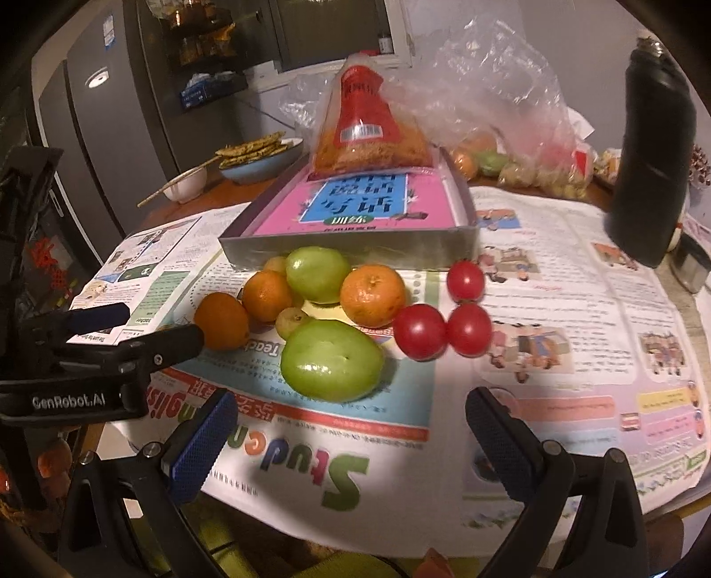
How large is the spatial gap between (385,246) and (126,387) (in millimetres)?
182

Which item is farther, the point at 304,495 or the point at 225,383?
the point at 225,383

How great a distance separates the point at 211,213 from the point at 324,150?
212 millimetres

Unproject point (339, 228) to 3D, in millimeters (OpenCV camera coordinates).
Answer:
(-13, -80, 257)

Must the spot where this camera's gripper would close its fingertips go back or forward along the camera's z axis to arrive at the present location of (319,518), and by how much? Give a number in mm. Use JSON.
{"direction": "back", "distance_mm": 26}

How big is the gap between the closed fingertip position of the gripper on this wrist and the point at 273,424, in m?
0.055

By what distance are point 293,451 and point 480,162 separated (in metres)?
0.401

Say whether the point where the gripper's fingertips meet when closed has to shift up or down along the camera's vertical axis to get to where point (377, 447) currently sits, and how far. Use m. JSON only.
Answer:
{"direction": "down", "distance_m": 0.033}

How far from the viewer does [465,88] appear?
24.7 cm

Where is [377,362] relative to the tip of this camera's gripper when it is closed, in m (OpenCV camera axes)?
(0.011, -0.011, 0.004)

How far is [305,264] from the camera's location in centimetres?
17.4

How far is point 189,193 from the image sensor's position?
1.551ft

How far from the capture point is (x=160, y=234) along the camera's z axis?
1.279 feet

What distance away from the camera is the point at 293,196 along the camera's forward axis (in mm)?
339

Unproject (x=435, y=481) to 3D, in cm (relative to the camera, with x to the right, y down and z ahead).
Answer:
(4.0, 8.2, 10.8)

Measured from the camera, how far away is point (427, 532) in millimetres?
91

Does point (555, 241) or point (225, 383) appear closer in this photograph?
point (225, 383)

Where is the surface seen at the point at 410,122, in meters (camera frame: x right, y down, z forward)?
(0.088, -0.288, 0.338)

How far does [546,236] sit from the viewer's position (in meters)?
0.221

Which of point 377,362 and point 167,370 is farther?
point 167,370

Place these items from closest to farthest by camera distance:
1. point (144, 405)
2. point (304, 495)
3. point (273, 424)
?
point (144, 405) → point (304, 495) → point (273, 424)

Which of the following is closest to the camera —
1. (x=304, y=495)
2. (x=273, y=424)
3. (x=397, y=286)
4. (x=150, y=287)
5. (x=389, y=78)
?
(x=304, y=495)

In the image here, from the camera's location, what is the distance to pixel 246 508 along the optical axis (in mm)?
108

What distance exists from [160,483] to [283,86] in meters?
1.531

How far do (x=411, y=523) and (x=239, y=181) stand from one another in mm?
558

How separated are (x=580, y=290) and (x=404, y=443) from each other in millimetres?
188

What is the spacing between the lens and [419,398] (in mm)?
141
